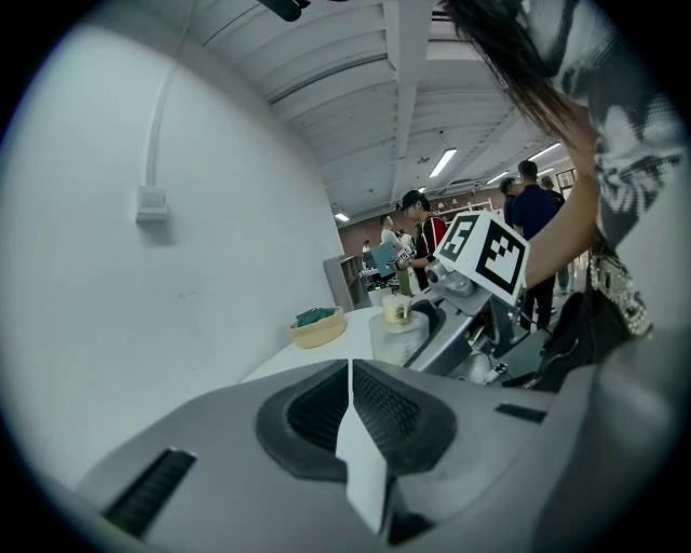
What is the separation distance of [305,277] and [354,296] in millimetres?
671

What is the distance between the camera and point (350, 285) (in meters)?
1.505

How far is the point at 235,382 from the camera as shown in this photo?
414mm

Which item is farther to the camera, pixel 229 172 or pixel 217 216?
pixel 229 172

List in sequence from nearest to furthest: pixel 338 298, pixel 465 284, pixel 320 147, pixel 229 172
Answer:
pixel 465 284 → pixel 229 172 → pixel 338 298 → pixel 320 147

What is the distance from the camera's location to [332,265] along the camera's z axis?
137.0 centimetres

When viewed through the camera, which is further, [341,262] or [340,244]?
[340,244]

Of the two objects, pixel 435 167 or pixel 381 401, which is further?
pixel 435 167

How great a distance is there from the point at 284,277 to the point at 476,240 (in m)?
0.848

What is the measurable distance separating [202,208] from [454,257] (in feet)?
2.344

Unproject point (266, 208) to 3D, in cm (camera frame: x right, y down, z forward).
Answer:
(-43.9, -37.3, 80.3)

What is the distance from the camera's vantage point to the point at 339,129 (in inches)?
67.56

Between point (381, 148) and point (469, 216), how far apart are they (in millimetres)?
3150

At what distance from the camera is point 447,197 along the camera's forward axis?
4158 mm

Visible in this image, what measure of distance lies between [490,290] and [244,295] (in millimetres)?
684

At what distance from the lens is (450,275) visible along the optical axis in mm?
147

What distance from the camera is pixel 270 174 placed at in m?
0.896

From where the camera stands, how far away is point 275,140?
3.380 ft

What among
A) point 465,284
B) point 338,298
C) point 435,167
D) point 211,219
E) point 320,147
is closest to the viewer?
point 465,284

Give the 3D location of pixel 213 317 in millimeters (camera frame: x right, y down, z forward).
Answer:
(-416, 125, 420)

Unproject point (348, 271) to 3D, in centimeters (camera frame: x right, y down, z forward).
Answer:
(1.8, -5.2, 156.5)

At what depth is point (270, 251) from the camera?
77.3 cm

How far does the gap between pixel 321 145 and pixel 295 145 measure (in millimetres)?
775
